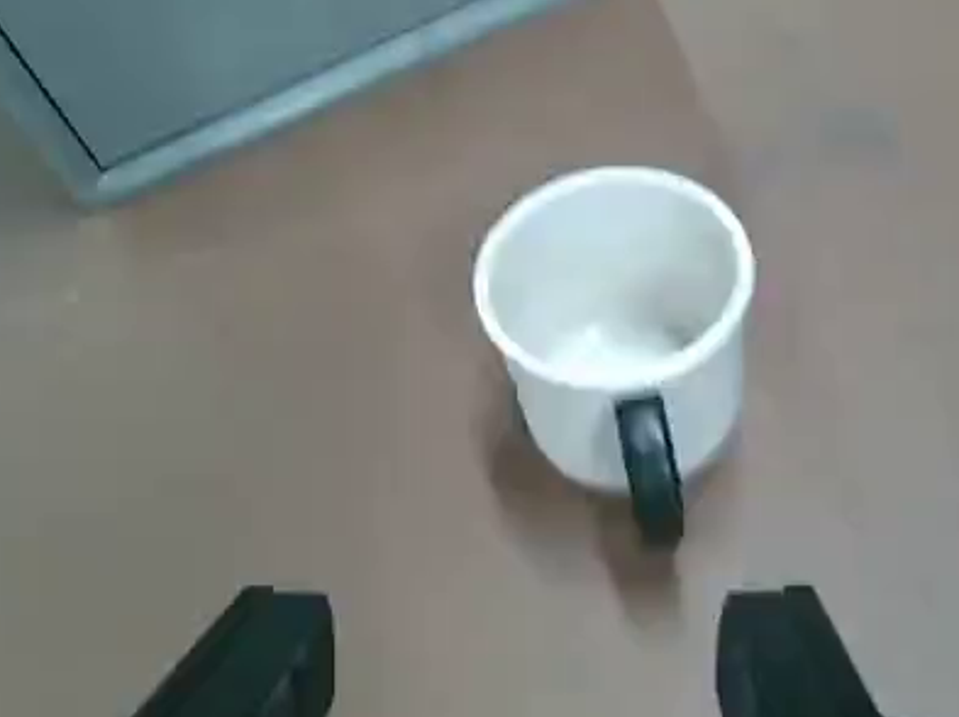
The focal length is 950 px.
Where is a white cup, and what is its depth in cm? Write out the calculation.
Position in the image: (616, 276)
Opposite edges: (590, 486), (626, 168)
Apparent size = sqrt((626 - 590)^2 + (486 - 168)^2) = 320 px
Physical size ≈ 11.8 cm
Depth = focal length * physical size / apparent size = 950 * 11.8 / 320 = 35.0 cm
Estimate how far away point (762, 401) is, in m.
0.38
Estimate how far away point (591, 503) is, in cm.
36.3
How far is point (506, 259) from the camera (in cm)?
33.7
